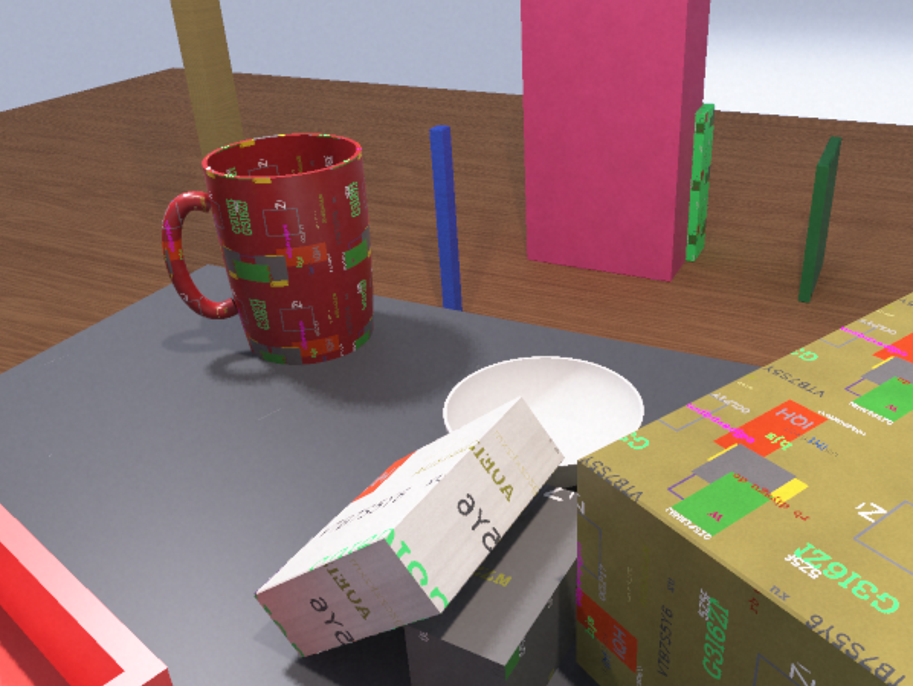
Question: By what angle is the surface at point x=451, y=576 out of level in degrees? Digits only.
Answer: 51

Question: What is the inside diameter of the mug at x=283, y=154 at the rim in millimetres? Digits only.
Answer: 77

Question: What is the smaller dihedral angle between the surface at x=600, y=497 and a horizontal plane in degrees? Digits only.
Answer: 90

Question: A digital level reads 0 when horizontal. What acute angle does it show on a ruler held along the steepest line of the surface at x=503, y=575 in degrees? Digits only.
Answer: 0

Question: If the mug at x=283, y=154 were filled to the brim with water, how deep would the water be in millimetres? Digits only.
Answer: 106

